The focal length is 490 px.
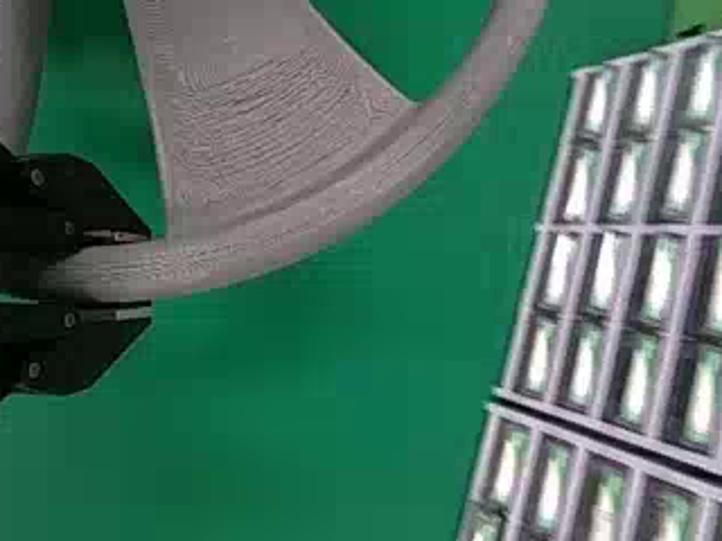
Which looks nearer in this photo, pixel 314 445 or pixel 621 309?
pixel 314 445

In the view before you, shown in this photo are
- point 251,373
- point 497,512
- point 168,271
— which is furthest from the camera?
point 497,512

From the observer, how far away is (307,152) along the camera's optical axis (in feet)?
0.449

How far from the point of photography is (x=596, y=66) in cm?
47.1

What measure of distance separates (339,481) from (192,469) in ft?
0.370

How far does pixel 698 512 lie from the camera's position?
1.020ft

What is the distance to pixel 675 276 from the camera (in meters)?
0.365

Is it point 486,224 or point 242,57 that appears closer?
point 242,57

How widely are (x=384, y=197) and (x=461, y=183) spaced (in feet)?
1.015

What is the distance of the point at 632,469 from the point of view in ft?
1.140

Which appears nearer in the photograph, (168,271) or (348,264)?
(168,271)

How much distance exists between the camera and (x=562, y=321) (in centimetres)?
42.5

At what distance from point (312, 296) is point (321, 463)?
0.125 metres

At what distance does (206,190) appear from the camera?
13.4 cm

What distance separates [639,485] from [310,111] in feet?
1.151

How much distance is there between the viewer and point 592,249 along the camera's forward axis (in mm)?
424

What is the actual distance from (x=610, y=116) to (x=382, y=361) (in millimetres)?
302

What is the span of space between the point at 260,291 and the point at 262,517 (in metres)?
0.159

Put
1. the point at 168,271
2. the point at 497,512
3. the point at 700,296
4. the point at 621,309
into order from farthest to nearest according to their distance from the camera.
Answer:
the point at 497,512, the point at 621,309, the point at 700,296, the point at 168,271

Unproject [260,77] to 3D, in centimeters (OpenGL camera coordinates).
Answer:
(-2.8, 5.4, -13.6)

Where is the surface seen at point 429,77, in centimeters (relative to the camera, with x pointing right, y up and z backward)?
(5.5, 15.6, -39.6)

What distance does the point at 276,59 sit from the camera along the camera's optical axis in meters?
0.136

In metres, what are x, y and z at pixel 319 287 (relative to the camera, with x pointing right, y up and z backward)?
(-0.030, -0.012, -0.350)
